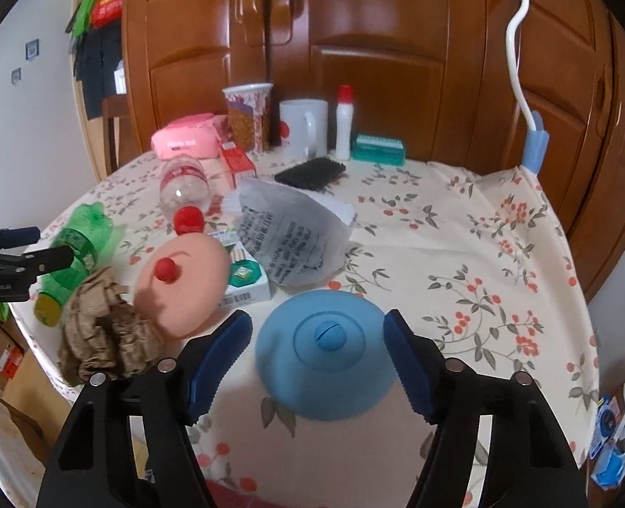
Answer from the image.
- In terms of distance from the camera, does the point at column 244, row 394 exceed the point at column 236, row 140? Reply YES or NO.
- NO
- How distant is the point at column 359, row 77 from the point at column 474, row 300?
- About 396 mm.
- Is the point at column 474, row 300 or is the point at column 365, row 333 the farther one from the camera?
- The more distant is the point at column 474, row 300.
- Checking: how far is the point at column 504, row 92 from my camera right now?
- Looks like 304 mm.
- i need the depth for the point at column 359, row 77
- It's about 369 mm away.
